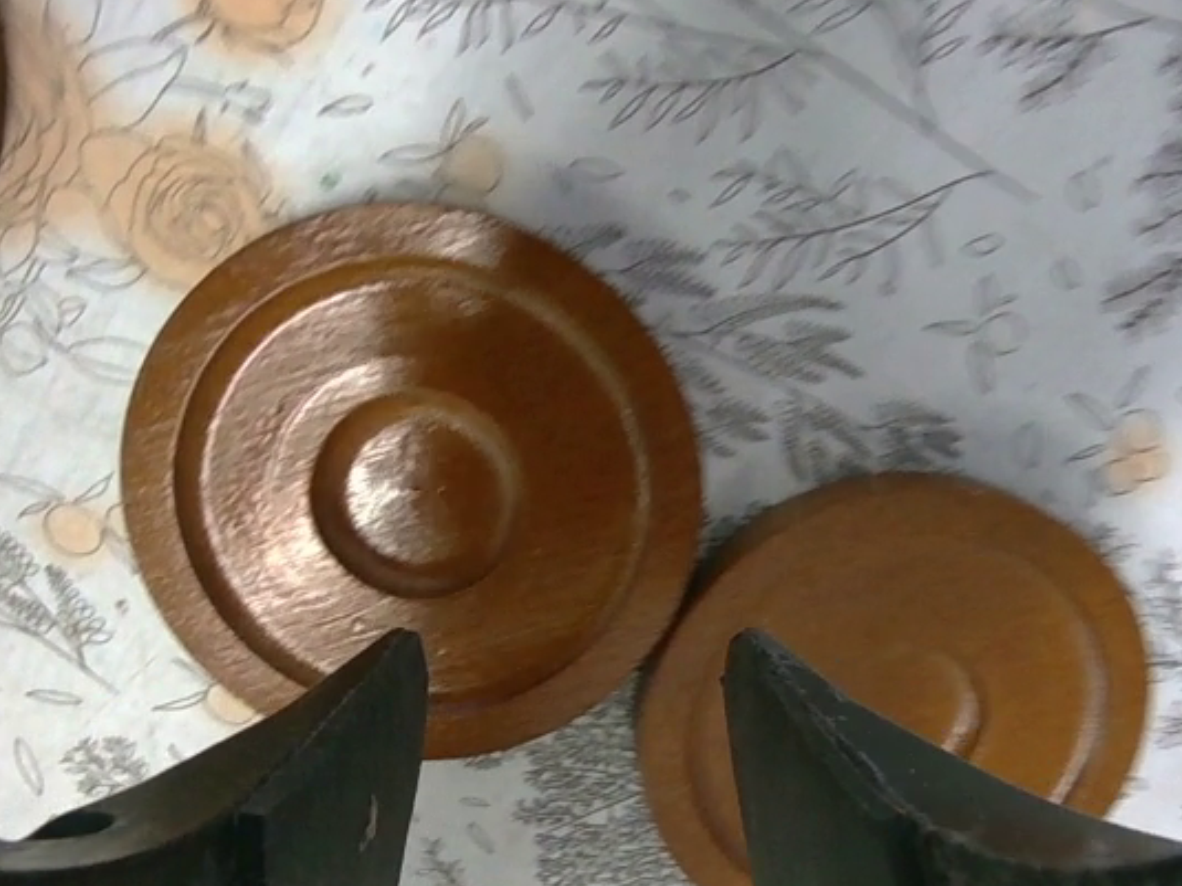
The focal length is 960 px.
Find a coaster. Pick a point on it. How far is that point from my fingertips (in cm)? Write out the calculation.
Where the fingertips would meet: pixel (573, 650), depth ≈ 14.9 cm
Coaster: pixel (409, 454), depth ≈ 18.3 cm
Ahead = object depth − fingertip depth = 18.3 − 14.9 = 3.4 cm
Right of the fingertips ≈ -3.2 cm
Down from the fingertips ≈ -3.3 cm
Straight-line distance = √(ahead² + right² + down²) = √(3.4² + (-3.2)² + (-3.3)²) = 5.7 cm
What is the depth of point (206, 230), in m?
0.174
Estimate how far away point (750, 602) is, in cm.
19.1
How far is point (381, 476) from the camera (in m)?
0.185
